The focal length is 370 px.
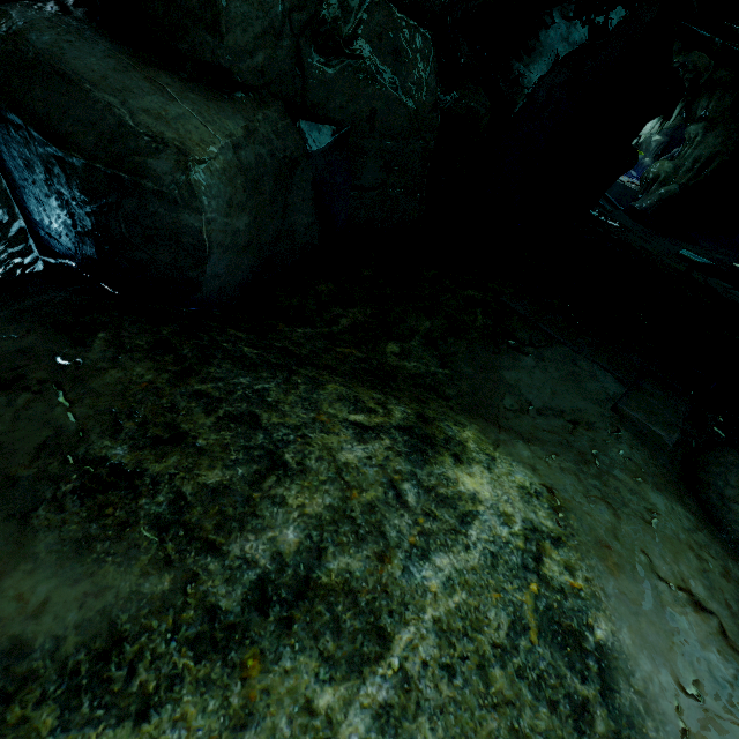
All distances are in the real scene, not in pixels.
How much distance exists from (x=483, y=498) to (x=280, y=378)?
5.33 ft

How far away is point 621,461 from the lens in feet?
10.1

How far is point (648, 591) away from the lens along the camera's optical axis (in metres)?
2.12

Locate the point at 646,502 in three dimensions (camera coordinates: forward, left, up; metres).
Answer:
(2.70, -2.02, -0.97)

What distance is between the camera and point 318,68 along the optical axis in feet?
12.0

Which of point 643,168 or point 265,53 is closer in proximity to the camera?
point 265,53

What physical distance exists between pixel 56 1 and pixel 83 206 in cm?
184

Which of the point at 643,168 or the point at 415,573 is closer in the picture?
the point at 415,573

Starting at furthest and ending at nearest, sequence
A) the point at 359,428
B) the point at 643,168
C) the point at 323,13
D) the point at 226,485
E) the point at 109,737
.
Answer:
the point at 643,168, the point at 323,13, the point at 359,428, the point at 226,485, the point at 109,737

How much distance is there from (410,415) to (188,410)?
60.4 inches

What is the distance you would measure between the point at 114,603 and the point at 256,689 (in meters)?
0.66

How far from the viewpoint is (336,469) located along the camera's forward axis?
85.8 inches

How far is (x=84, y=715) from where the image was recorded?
1.25 metres

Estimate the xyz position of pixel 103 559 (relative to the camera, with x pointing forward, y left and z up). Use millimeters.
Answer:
(1592, 1147, -818)

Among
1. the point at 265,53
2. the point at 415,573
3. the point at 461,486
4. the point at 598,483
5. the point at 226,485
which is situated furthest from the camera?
the point at 265,53

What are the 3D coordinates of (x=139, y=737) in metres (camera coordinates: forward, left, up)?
(1.24, 0.77, -1.23)

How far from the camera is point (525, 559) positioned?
206 cm

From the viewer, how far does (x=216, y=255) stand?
9.98 feet

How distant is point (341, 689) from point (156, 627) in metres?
0.77

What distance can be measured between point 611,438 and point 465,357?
153 cm

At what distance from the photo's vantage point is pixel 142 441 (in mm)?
2047

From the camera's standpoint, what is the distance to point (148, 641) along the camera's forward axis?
142 centimetres

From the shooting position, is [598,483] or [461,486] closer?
[461,486]
